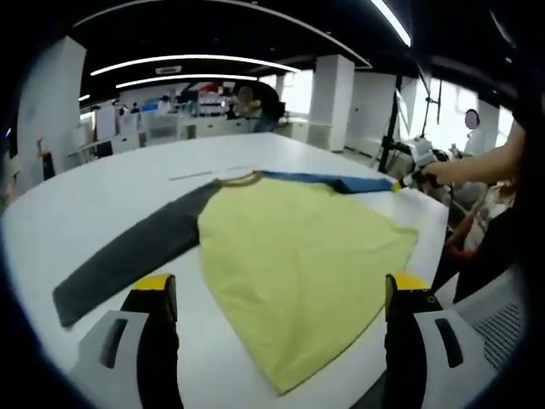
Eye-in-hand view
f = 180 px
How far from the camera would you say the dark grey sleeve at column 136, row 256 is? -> 19.4 centimetres
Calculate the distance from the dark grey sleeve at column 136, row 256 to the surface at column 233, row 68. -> 682.7 centimetres
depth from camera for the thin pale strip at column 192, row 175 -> 46.6 centimetres
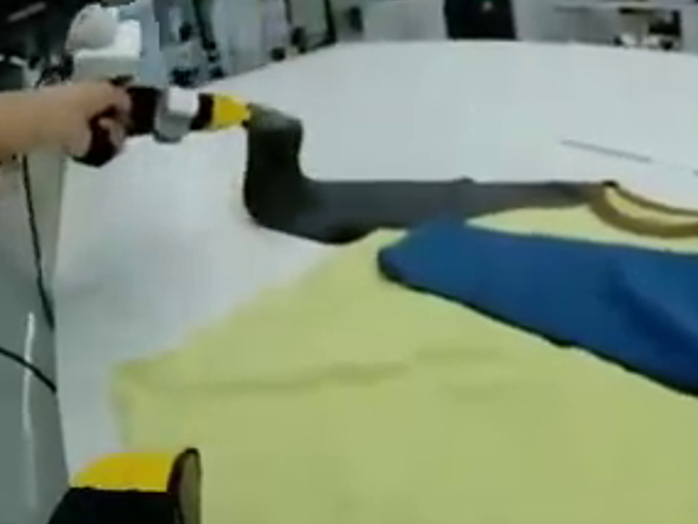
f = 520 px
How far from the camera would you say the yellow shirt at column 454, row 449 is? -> 23.4 centimetres
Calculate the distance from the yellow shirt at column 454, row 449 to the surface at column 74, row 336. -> 36.3 centimetres
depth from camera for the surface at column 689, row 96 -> 60.7 centimetres
